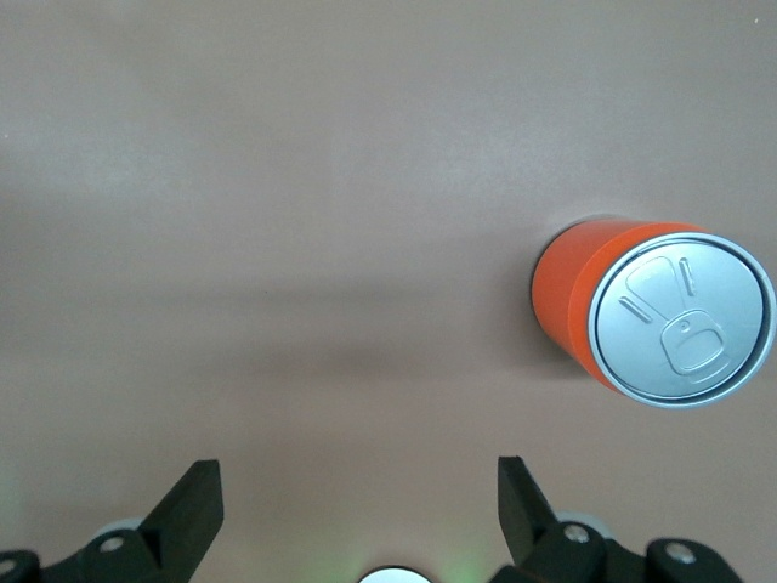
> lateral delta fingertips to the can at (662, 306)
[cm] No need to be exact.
26 cm to the right
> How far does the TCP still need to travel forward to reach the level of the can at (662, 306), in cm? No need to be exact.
26 cm
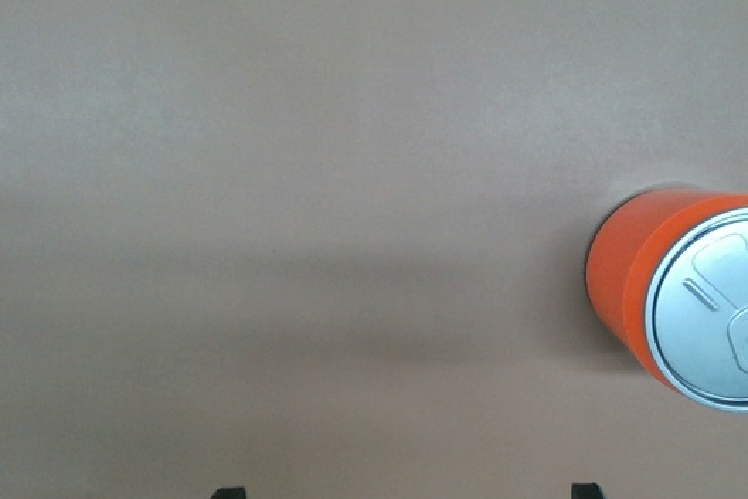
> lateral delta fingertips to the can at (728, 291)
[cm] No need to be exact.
23 cm to the right
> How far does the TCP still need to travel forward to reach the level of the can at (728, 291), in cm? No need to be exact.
26 cm
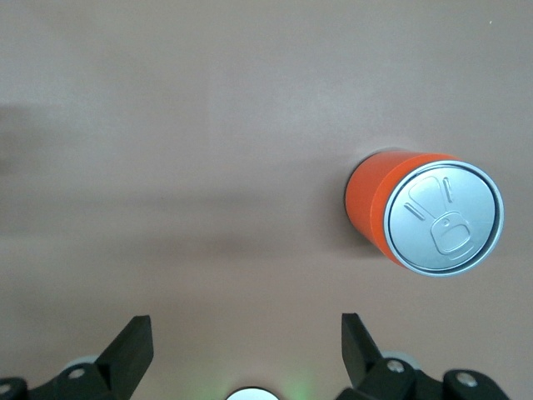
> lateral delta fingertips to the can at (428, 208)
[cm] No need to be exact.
23 cm to the right
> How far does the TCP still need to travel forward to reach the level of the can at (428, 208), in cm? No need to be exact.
27 cm
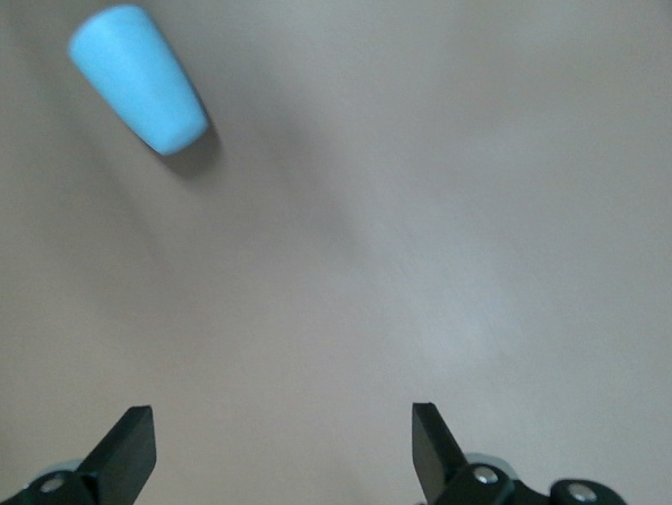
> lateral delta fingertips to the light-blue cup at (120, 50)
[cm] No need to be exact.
14 cm to the left
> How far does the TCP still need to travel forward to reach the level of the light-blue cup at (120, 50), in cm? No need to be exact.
22 cm
